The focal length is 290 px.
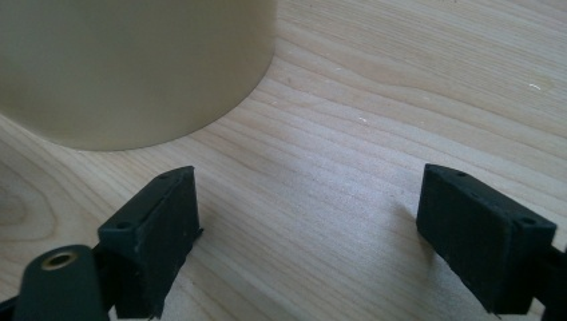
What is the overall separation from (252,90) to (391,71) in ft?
0.221

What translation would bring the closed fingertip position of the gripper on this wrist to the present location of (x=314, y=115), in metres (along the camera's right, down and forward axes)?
(0.005, -0.026, 0.014)

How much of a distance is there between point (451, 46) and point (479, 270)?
0.408 feet

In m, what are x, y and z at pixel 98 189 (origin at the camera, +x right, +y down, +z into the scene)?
(-0.070, 0.011, 0.109)

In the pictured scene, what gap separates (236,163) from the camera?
0.115 m

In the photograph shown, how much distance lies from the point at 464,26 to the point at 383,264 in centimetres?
13.9

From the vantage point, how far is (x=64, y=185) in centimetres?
11.0

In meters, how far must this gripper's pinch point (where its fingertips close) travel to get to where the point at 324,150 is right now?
0.014

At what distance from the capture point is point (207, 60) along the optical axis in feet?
0.324

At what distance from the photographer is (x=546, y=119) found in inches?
4.93

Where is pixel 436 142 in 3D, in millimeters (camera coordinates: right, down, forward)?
(63, -7, 120)

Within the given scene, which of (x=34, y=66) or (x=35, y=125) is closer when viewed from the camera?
(x=34, y=66)

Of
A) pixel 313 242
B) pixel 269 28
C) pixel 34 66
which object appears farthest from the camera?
pixel 269 28

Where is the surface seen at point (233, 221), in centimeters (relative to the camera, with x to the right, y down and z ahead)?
(-1.8, 2.2, 10.3)

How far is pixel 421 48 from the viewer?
147 millimetres

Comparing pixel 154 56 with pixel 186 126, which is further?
pixel 186 126

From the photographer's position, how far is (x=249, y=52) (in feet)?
0.375

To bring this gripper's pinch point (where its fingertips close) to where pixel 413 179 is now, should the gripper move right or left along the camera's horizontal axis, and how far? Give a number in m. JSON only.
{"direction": "right", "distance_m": 0.041}

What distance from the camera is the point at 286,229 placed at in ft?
0.334

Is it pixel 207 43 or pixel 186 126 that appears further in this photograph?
pixel 186 126

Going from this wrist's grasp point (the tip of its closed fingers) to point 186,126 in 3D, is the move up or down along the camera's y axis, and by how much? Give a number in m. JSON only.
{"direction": "up", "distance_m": 0.020}

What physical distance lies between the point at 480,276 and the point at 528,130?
9.1 cm

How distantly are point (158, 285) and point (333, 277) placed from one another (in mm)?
54

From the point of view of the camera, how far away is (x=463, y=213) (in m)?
0.070

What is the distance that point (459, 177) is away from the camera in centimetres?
7.7

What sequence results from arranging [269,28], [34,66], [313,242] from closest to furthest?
[34,66] → [313,242] → [269,28]

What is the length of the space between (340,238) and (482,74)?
10.9 centimetres
